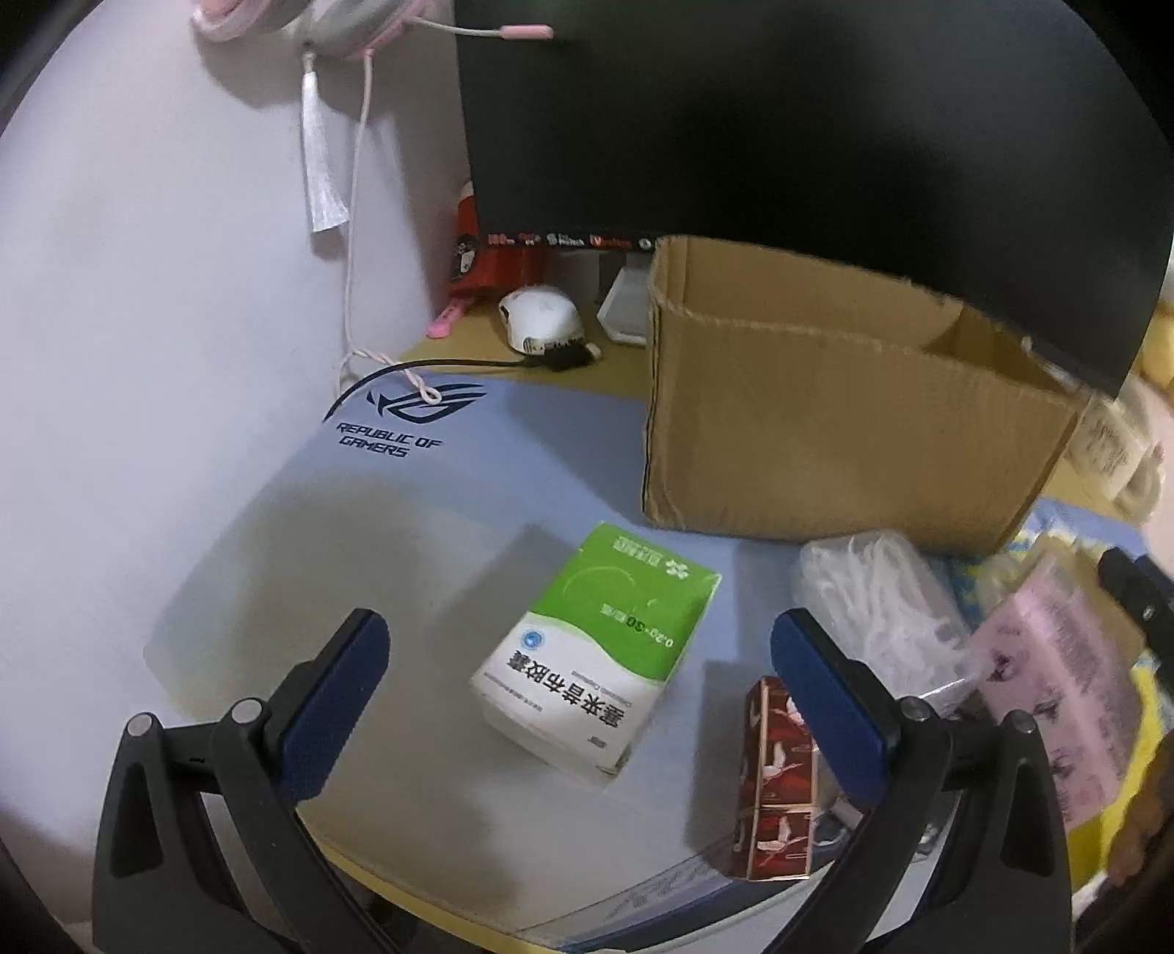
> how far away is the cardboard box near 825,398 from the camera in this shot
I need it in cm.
14.1 centimetres
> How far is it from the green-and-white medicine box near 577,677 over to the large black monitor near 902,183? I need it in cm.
32.1 centimetres
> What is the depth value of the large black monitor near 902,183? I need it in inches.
7.2 inches
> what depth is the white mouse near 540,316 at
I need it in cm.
34.4 centimetres
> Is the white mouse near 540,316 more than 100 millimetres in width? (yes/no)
No
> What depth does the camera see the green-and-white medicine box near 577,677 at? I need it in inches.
4.5 inches
